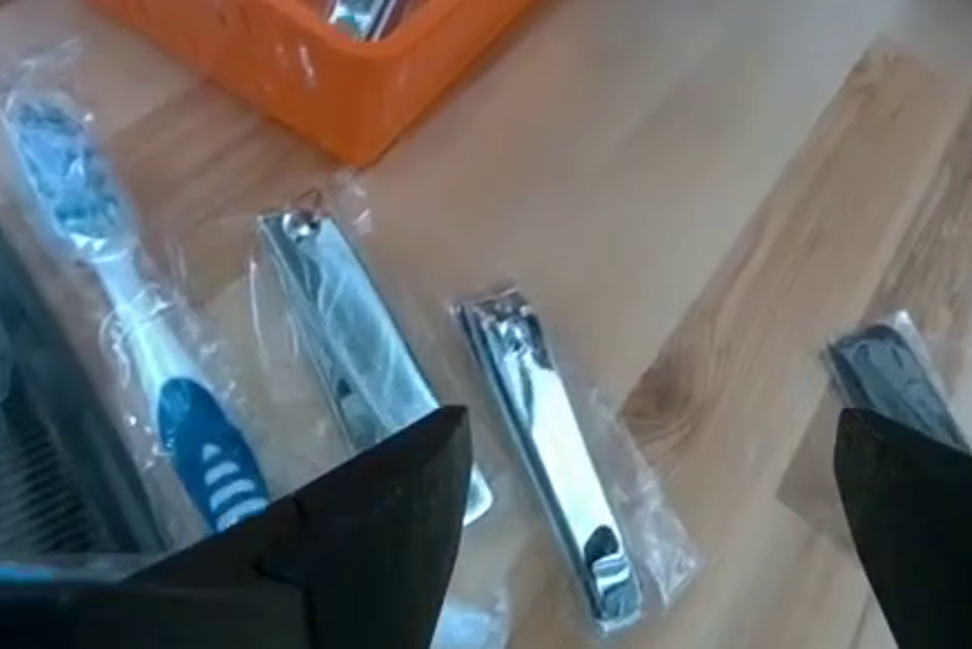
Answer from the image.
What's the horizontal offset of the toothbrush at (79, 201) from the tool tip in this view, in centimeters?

left 11.9

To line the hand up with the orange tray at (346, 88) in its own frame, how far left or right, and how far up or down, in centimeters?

left 6.0; up 4.7

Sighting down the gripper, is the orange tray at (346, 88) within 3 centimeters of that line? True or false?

False

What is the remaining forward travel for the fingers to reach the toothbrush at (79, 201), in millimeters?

57

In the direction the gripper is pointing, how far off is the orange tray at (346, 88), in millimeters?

59

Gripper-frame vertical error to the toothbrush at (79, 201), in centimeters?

up 2.4

